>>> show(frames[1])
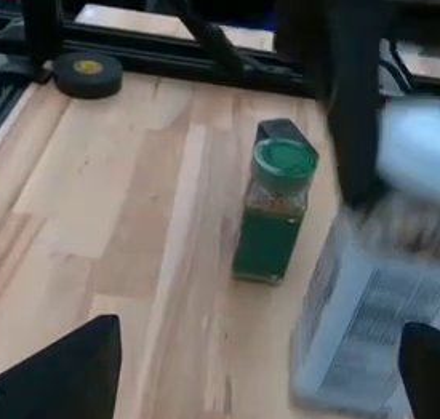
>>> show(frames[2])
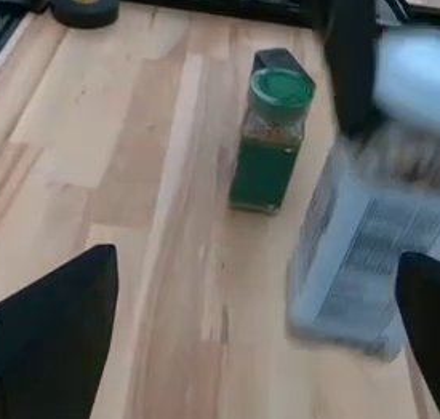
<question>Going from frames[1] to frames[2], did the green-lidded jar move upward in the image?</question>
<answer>yes</answer>
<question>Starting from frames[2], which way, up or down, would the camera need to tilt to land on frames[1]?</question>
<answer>up</answer>
